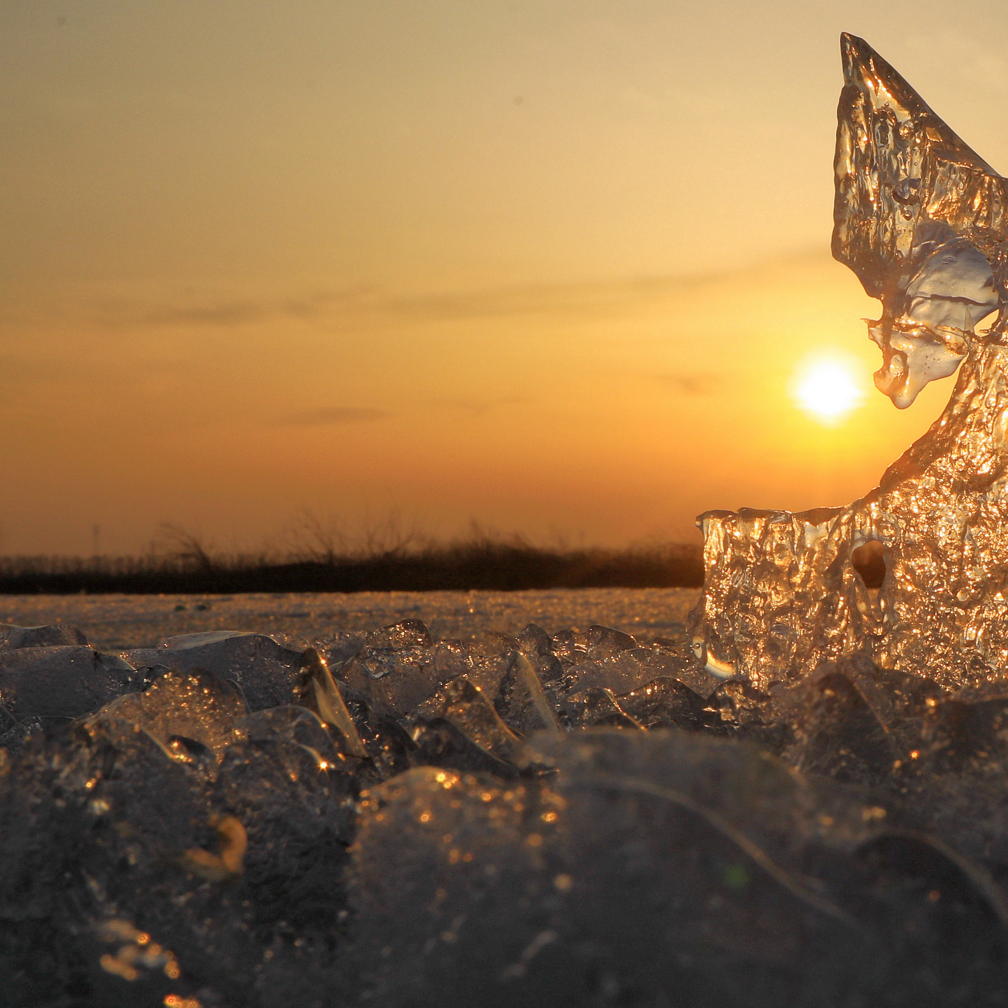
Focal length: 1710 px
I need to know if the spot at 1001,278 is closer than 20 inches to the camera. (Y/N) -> N.
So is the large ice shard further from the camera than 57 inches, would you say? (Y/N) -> N.
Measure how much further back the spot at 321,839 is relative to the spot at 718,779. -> 3.6 inches.
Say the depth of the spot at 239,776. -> 20.0 inches.
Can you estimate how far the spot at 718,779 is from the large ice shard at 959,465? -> 17.1 inches.
